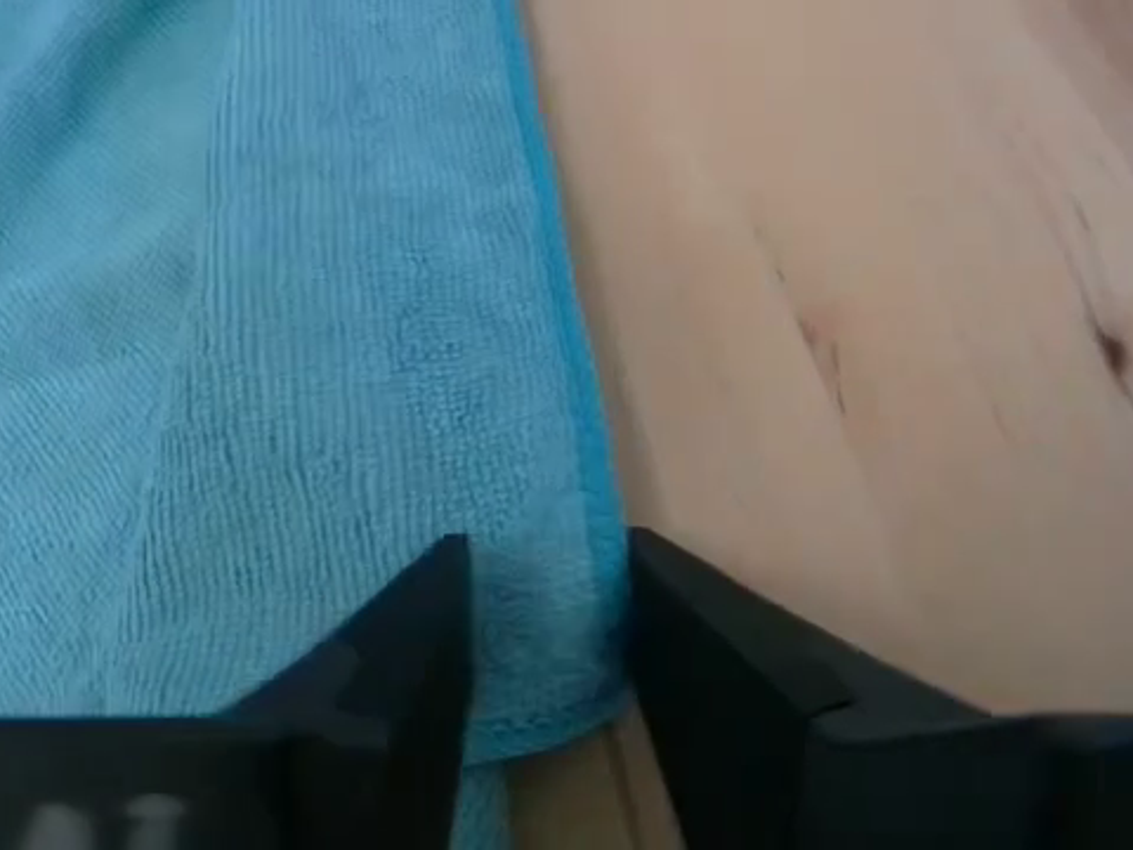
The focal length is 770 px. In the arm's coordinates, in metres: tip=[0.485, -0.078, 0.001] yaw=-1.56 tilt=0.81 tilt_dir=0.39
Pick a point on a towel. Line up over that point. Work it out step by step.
Towel: at (149, 352)
Spot straight below the gripper: (541, 567)
Error right in the picture ≈ -0.079 m
Error up in the picture ≈ 0.050 m
Picture right, in the arm's axes = (cos(yaw), sin(yaw)) = (cos(-1.56), sin(-1.56)) = (0.011, -1.000)
Picture up, in the arm's axes = (-sin(yaw), cos(yaw)) = (1.000, 0.011)
Move = error right × picture right + error up × picture up = -0.079 × (0.011, -1.000) + 0.050 × (1.000, 0.011) = (0.049, 0.080) m
Target = tip + move = (0.485, -0.078) + (0.049, 0.080) = (0.534, 0.002) m
Length of the move = √(0.049² + 0.080²) = 0.094 m
Lined up already (within 0.02 m)? 0.094 ≥ 0.02, so no
